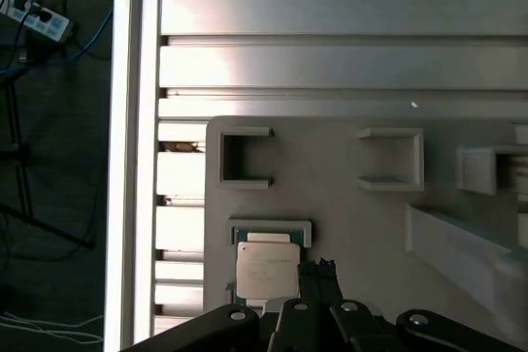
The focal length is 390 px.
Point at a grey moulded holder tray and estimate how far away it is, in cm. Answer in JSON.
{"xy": [396, 148], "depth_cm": 27.0}
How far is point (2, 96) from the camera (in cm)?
115.8
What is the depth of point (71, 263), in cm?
113.2
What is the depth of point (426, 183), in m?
0.269
